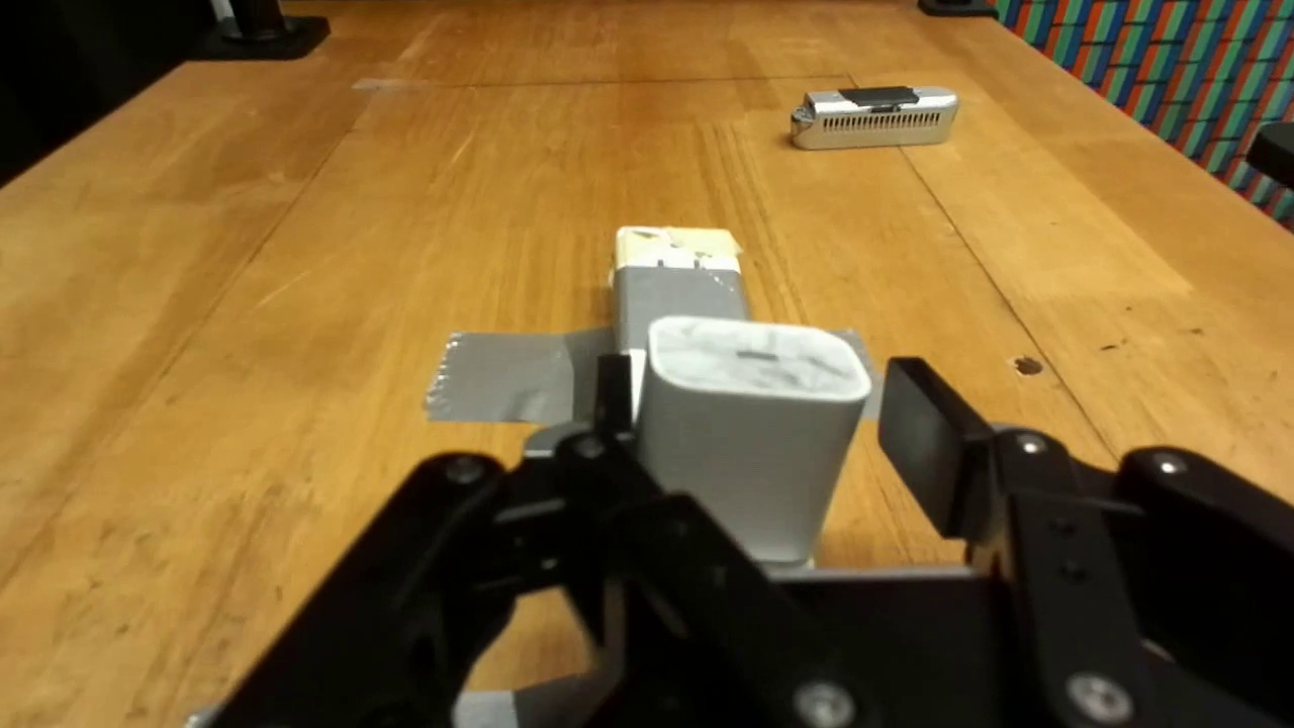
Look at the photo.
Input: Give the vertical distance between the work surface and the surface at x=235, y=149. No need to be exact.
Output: ~0.00m
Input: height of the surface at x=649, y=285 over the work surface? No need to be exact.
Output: ~0.03m
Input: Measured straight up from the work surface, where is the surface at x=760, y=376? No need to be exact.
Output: ~0.07m
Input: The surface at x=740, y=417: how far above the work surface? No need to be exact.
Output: ~0.07m
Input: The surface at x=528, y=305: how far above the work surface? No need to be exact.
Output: ~0.00m
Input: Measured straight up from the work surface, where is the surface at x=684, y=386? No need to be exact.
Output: ~0.08m
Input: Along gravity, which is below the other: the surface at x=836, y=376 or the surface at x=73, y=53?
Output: the surface at x=73, y=53
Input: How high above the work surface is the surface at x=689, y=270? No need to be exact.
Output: ~0.03m
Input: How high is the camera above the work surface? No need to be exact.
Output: ~0.16m
